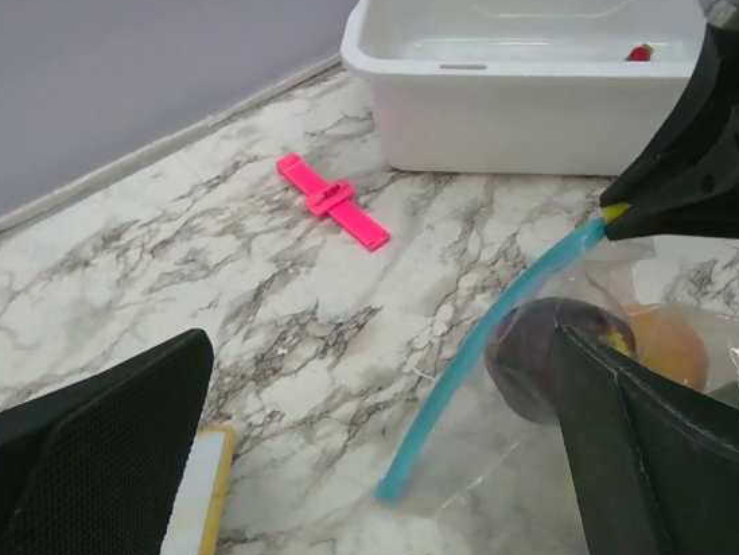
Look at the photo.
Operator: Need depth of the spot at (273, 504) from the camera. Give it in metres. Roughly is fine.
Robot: about 0.42m
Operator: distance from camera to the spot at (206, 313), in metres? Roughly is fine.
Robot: about 0.53m
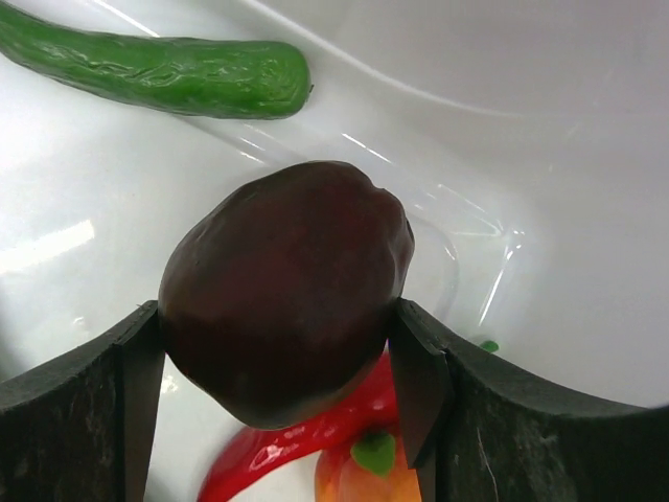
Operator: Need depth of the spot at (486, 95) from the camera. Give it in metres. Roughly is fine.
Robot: about 0.19m
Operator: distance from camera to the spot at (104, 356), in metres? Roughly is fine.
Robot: about 0.09m
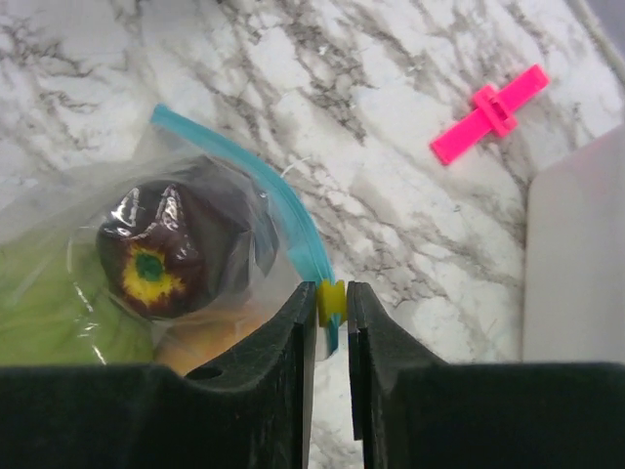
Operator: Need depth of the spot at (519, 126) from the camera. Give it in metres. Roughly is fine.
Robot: about 0.41m
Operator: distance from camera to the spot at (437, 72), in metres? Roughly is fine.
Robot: about 0.40m
